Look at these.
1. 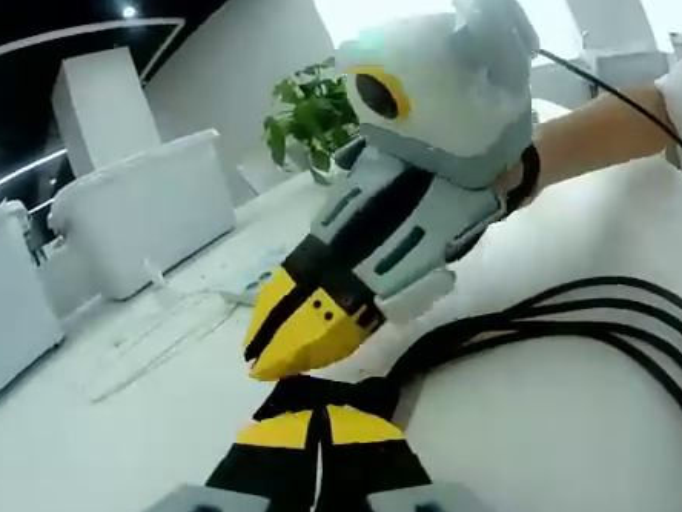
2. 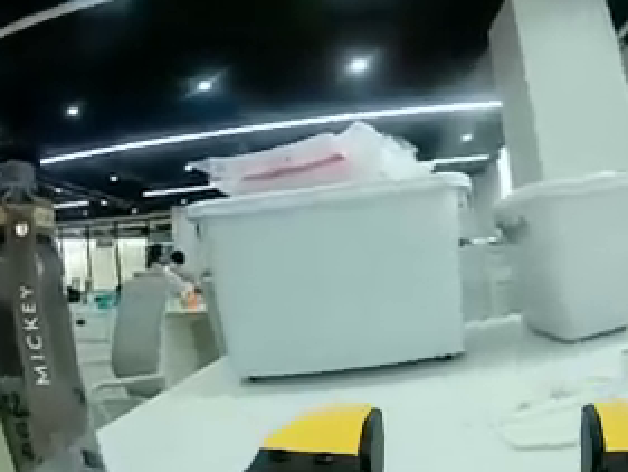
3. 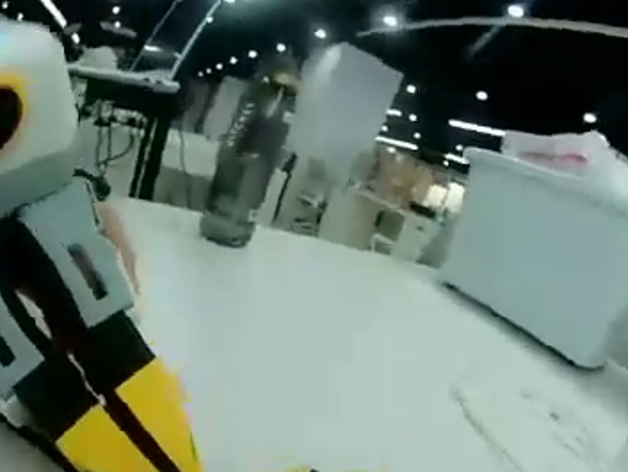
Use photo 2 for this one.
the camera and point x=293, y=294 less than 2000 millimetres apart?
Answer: yes
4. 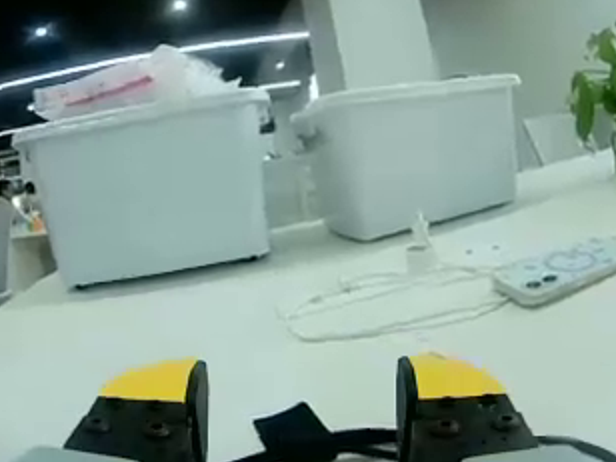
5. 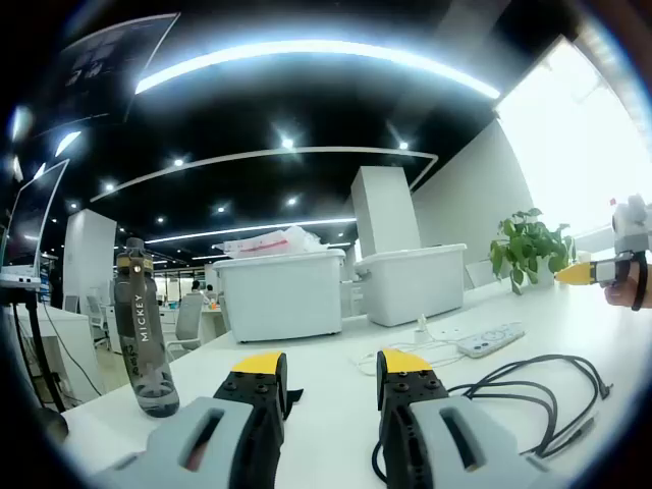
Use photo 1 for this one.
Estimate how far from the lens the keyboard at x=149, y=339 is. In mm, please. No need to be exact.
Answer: 306 millimetres, roughly.
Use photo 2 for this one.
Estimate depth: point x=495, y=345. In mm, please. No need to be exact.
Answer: The depth is 705 millimetres.
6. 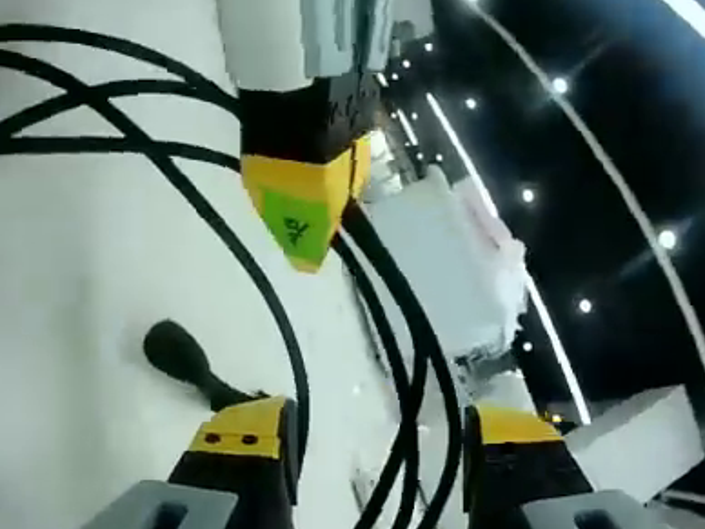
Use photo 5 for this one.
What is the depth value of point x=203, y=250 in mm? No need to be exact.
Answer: Roughly 5336 millimetres.
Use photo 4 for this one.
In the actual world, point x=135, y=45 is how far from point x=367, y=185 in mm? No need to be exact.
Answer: The distance is about 4886 millimetres.
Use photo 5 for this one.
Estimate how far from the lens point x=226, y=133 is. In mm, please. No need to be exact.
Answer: The depth is 2341 millimetres.
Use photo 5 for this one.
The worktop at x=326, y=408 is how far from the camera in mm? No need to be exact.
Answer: The worktop at x=326, y=408 sits about 227 millimetres away.
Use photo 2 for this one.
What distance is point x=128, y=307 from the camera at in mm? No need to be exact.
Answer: I'd say 1945 millimetres.
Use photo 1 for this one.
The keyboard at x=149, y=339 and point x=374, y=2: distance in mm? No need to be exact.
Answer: Roughly 2597 millimetres in a straight line.
